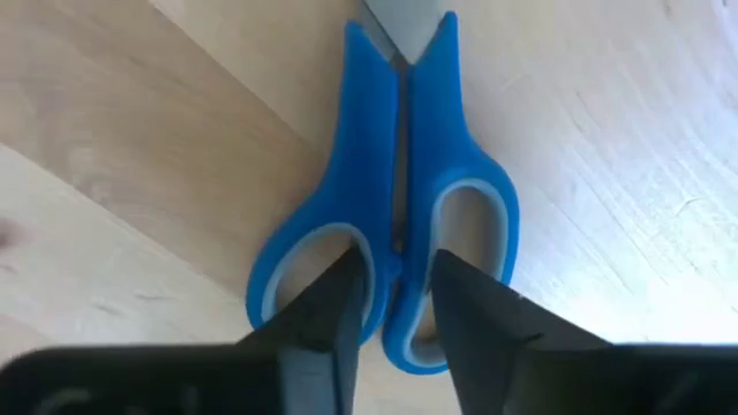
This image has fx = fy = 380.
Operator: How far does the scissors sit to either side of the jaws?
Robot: left 0.016 metres
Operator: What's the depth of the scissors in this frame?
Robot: 0.096 metres
